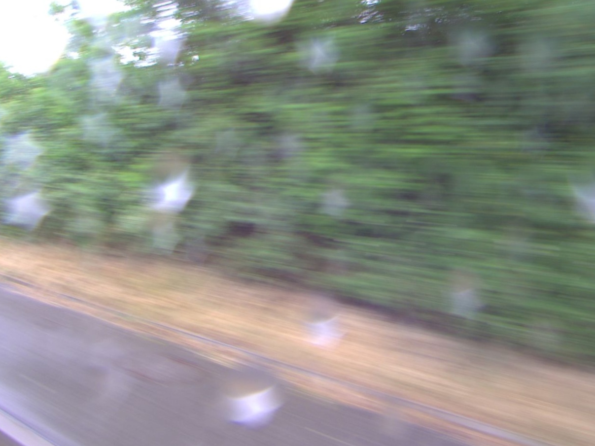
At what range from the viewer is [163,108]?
7.71 m

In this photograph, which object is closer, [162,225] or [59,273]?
[162,225]

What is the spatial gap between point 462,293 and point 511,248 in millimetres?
713

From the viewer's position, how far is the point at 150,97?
792 cm

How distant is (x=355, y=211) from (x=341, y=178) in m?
0.38

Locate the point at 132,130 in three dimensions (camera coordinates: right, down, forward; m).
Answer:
(-2.63, -1.42, 7.97)

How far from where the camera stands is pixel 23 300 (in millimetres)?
7021

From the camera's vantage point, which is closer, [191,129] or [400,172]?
[400,172]

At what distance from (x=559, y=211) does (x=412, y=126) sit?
167cm

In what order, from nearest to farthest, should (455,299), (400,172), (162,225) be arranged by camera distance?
(455,299), (400,172), (162,225)

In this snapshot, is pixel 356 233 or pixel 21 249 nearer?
pixel 356 233

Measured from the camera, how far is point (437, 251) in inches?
203

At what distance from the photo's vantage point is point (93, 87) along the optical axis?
807 centimetres

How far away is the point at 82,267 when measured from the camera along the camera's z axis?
7.93 m

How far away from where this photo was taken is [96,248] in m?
8.16

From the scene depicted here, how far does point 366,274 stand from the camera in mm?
5354

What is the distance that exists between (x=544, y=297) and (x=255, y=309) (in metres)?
3.20

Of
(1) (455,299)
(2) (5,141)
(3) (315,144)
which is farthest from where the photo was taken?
(2) (5,141)

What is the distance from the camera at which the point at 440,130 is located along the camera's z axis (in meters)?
5.01

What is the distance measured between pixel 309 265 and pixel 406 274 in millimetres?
1343

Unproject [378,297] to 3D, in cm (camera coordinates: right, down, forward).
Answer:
(87, 77, 514)

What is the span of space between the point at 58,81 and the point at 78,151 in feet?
6.96

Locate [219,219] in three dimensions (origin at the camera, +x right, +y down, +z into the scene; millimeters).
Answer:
(-958, -35, 6058)
